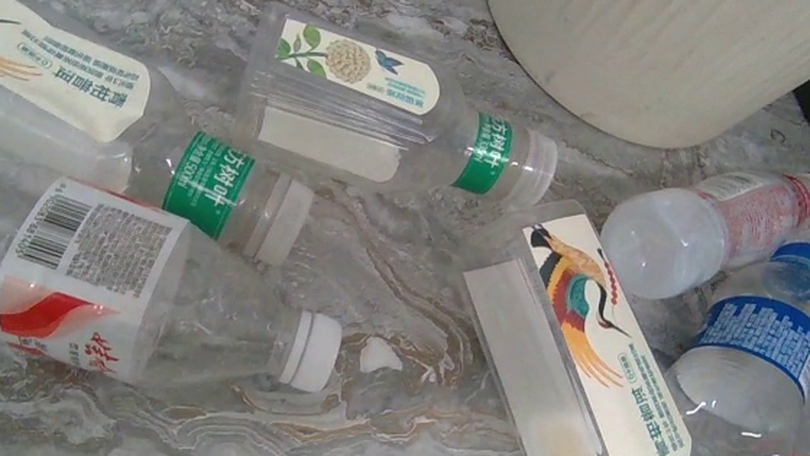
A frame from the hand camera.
the spot where the blue-and-white label seen at (762, 326) is: what camera-relative move (left/right, up/down, forward/back) gets the bird-label bottle seen at (336, 102) there? I need it in mm. -> right: 213 millimeters, down: 102 millimeters, forward: 27 millimeters
In which horizontal direction must the white-capped bottle seen at (670, 239) be translated to be centred in the frame? -> left
is the bird-label bottle seen at (336, 102) down or up from the white-capped bottle seen at (670, 239) in the photo? one word answer -> up
Is the bird-label bottle seen at (336, 102) narrow enough for gripper fingers that max out at 30 millimeters? (Y/N) -> N
